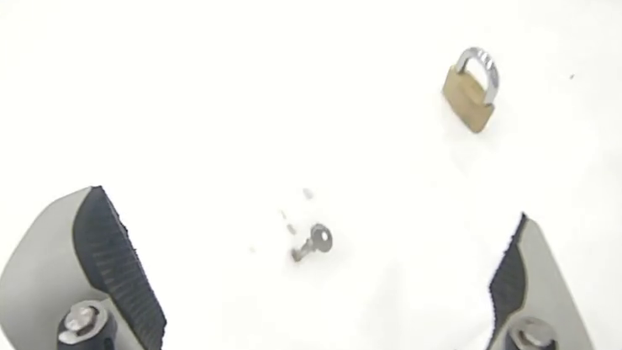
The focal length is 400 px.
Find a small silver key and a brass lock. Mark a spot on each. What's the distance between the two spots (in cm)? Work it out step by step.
Small silver key: pixel (313, 241), depth: about 29.0 cm
Brass lock: pixel (471, 92), depth: about 28.0 cm
Difference across the image: about 15.3 cm
Depth difference = 29.0 - 28.0 = 1.0 cm
Total distance = sqrt(difference across the image^2 + depth difference^2) = sqrt(15.3^2 + 1.0^2) = 15.3 cm
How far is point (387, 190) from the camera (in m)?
0.297
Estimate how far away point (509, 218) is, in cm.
28.5
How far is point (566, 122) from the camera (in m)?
0.304
